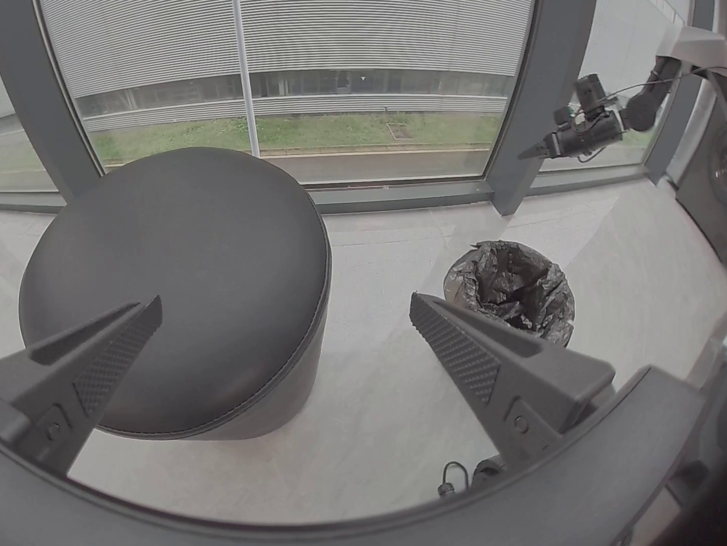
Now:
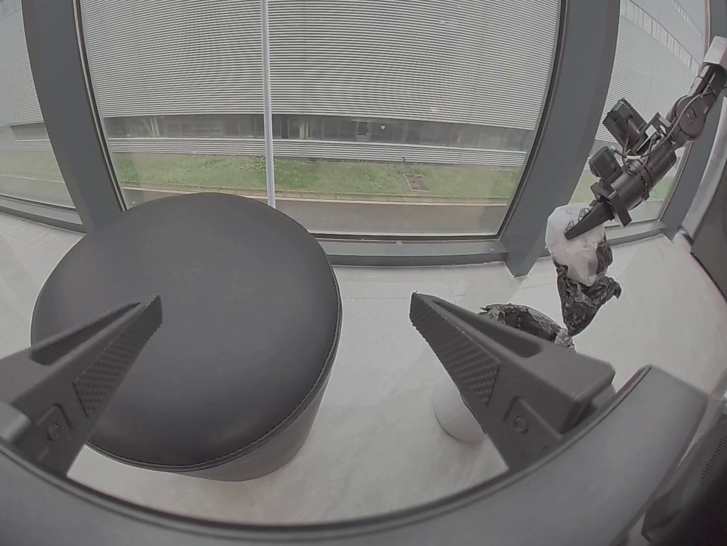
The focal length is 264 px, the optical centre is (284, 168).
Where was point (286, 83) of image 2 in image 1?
[261, 41]
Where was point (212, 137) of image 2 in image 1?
[190, 102]
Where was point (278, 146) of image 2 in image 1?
[258, 104]
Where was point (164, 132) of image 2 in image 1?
[141, 104]
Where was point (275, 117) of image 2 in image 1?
[253, 75]
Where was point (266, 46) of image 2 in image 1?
[238, 4]
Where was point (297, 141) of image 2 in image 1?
[277, 98]
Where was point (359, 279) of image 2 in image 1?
[348, 226]
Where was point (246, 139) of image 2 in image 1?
[226, 101]
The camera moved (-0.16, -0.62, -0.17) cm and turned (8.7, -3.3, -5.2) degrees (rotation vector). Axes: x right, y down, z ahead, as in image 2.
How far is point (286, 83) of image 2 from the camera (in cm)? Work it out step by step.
Match in image 1: (261, 41)
Lens distortion: too large to triangulate
Depth by eye ≈ 66.4 cm
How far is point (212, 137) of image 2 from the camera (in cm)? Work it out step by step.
Match in image 1: (190, 102)
Lens distortion: small
With the camera's turn undone = (190, 102) rotated by (-8.7, 3.3, 5.2) degrees = (213, 137)
Shift in x = 213 - 212 = 1 px, too small to triangulate
Depth by eye ≈ 75.4 cm
